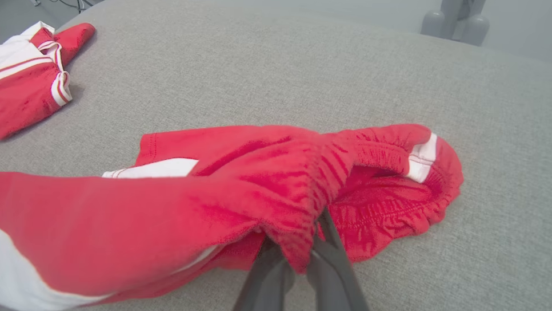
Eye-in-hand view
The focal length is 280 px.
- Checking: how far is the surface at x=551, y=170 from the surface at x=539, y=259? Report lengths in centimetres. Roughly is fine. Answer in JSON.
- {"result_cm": 7}
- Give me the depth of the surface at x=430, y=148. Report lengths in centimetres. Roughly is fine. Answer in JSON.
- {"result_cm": 17}
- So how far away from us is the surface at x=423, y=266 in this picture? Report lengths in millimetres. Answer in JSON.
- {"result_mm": 164}
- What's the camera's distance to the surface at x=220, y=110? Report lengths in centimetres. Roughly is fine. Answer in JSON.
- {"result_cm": 28}
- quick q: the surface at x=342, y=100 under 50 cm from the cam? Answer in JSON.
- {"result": true}
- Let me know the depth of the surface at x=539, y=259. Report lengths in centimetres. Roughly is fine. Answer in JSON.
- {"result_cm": 15}
